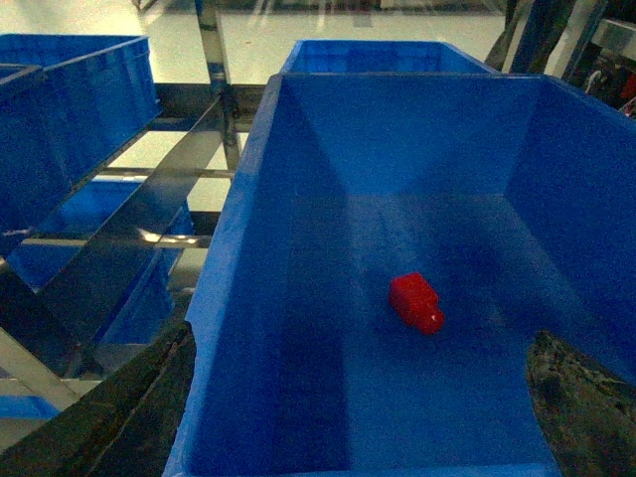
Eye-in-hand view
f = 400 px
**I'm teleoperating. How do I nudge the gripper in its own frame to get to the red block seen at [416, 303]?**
Right by 7.2 cm, then down by 15.8 cm, then forward by 21.7 cm.

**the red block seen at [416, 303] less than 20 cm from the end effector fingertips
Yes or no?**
No.

